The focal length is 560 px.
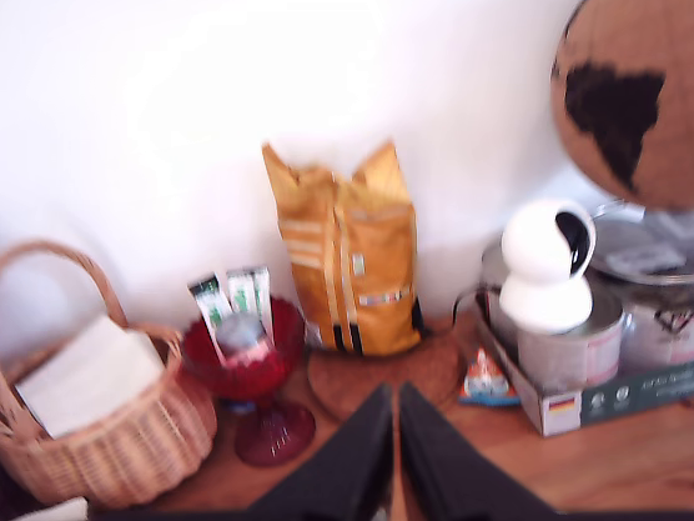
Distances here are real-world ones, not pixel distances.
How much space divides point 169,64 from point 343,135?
7.48 inches

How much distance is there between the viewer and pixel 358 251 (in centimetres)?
58.7

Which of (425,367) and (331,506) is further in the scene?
(425,367)

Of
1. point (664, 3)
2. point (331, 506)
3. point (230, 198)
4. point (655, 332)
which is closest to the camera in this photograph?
point (331, 506)

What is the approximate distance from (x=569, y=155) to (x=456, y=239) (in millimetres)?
195

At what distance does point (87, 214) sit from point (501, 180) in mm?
478

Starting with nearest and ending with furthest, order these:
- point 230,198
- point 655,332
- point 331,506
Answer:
1. point 331,506
2. point 655,332
3. point 230,198

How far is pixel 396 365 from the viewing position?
0.664 m

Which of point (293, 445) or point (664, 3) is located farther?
point (293, 445)

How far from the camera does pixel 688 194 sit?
1.644 ft

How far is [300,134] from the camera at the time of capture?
62.4 cm

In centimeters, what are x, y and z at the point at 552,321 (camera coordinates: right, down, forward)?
(19.2, 5.7, 52.2)

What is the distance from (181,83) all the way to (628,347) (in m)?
0.522

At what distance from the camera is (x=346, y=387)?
25.46 inches

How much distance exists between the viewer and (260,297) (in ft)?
1.974

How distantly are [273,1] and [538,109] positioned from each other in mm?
321

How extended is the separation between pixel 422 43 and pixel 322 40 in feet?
0.348

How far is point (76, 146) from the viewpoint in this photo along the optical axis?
58.9cm

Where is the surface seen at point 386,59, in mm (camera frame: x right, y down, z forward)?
(42, -213, 601)

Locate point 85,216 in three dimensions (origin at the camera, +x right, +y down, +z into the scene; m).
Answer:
(-0.281, -0.047, 0.625)

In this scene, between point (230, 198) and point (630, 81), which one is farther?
point (230, 198)

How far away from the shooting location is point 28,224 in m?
0.618

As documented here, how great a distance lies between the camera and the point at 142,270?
26.30 inches
